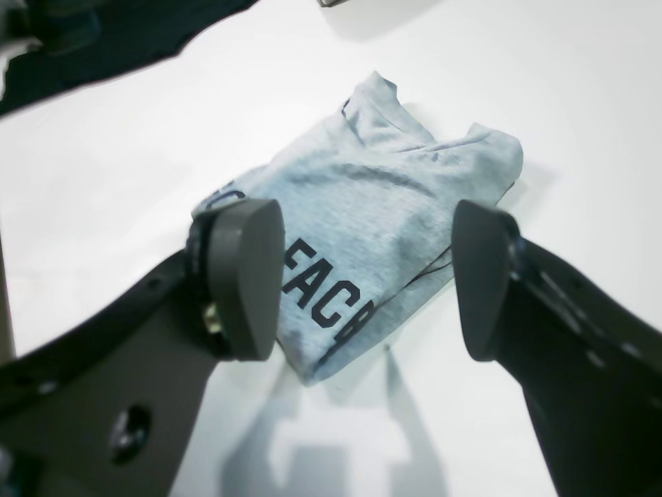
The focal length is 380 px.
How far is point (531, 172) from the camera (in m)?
0.307
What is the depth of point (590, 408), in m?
0.062
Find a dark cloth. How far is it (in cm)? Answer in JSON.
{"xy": [117, 35], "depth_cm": 49.6}
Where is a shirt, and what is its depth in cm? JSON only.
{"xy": [376, 196], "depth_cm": 25.5}
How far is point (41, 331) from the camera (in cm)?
30.0
